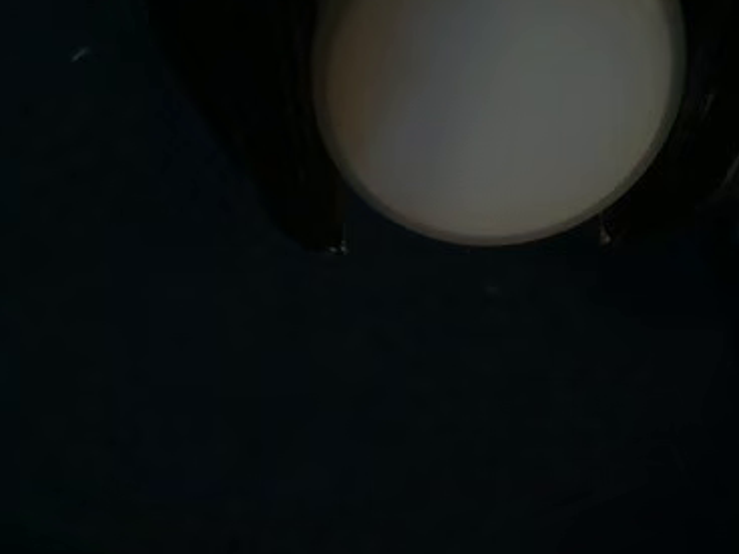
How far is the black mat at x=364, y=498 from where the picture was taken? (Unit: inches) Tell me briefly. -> 24.6 inches.
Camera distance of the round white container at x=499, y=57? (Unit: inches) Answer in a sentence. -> That's 2.8 inches.
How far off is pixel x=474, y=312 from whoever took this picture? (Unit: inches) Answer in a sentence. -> Its depth is about 24.8 inches.
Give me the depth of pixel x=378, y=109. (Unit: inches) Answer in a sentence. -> Its depth is about 3.0 inches.
